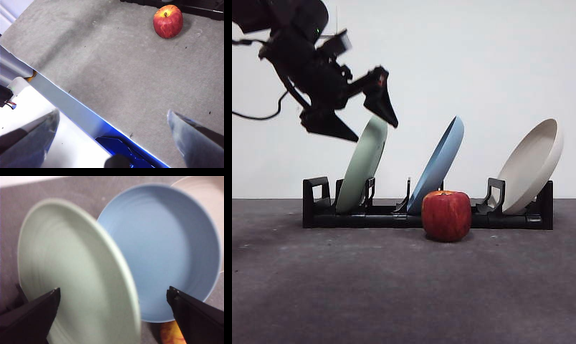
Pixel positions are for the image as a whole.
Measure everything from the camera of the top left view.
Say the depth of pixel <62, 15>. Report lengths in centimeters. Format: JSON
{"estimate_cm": 63.4}
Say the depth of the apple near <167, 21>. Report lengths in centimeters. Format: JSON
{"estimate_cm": 36.4}
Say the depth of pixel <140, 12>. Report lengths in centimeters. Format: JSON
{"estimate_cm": 49.5}
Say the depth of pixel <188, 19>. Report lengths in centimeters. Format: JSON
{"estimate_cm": 42.0}
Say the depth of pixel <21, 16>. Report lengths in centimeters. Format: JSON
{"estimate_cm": 75.2}
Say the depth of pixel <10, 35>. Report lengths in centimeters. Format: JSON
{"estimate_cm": 71.1}
